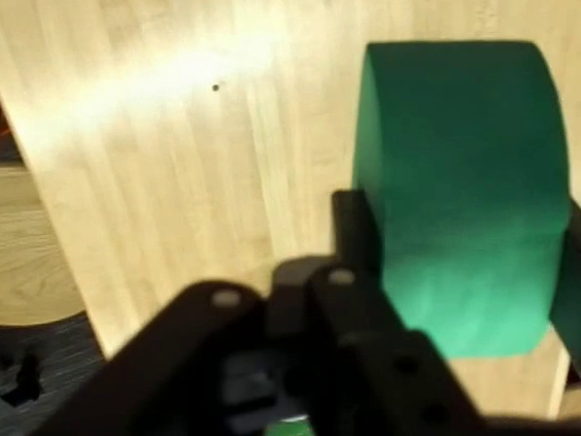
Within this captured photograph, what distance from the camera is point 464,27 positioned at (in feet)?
2.252

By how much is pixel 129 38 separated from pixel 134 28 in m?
0.010

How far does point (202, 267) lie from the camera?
32.41 inches

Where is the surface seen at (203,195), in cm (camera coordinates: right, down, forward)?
(-8.6, -2.3, 75.7)

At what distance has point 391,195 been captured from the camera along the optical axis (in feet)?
0.463

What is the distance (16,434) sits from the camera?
2.458m

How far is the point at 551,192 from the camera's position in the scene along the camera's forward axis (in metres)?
0.144

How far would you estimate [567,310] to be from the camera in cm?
14.9

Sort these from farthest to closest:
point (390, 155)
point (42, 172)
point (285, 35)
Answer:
point (42, 172), point (285, 35), point (390, 155)

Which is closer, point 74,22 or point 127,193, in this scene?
point 74,22

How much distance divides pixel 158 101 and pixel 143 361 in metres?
0.592

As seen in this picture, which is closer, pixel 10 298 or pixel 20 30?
pixel 20 30

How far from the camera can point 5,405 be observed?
2.179 metres

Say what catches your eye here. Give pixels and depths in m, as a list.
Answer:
- block [469, 168]: 0.142 m

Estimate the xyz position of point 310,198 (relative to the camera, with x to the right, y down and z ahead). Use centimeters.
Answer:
(2.1, -2.1, 78.8)

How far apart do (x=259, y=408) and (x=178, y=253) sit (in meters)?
0.692

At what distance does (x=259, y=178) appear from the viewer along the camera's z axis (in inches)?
29.84

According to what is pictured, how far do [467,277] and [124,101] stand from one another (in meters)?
0.565
